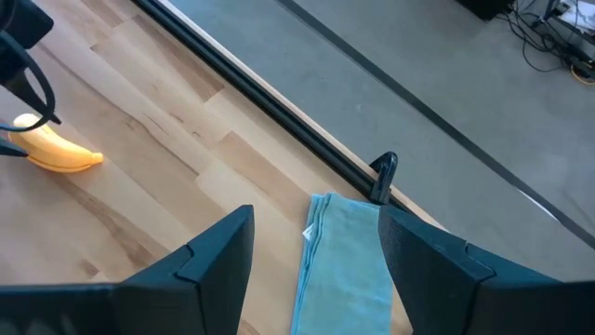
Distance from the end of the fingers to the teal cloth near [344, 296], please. Roughly 11.3 in.
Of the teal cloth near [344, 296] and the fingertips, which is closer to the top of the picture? The fingertips.
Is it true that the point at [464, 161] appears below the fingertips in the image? No.
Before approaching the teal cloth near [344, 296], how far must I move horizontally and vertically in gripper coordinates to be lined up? 1.8 in to the right and 8.5 in down.
